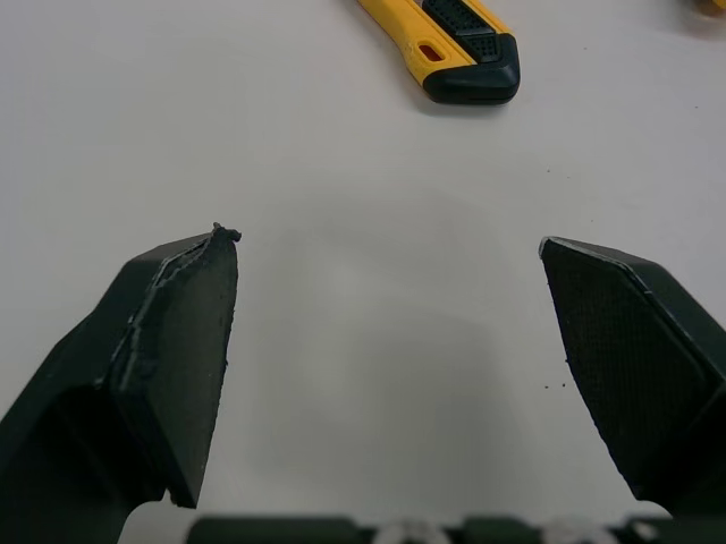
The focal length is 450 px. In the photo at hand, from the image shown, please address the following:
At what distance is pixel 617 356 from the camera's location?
71mm

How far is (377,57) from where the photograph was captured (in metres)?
0.175

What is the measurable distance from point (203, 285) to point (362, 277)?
0.201 feet

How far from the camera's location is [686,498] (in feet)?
0.198

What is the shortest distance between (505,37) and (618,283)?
5.09 inches

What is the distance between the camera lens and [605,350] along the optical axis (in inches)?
2.94

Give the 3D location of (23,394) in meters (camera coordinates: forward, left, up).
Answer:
(0.053, 0.041, -0.015)

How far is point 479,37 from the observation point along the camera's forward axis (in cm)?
16.5

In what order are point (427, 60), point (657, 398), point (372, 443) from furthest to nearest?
point (427, 60) > point (372, 443) > point (657, 398)

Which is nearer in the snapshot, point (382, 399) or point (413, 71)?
point (382, 399)

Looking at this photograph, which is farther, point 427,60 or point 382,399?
point 427,60

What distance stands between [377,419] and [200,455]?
2.02 inches

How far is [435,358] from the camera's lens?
0.117 meters

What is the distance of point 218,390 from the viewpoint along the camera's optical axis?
0.270 feet

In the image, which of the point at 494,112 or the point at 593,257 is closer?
the point at 593,257

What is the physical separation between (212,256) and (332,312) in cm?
5.0

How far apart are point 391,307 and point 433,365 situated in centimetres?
2.0

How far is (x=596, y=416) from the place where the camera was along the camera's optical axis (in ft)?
0.258

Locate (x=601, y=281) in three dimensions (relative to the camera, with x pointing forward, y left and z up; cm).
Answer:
(7.5, -4.1, -0.2)

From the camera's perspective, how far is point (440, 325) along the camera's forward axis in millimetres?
121

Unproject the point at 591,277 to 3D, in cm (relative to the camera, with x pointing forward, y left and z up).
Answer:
(7.9, -4.1, -0.1)

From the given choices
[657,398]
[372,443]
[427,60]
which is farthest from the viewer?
[427,60]
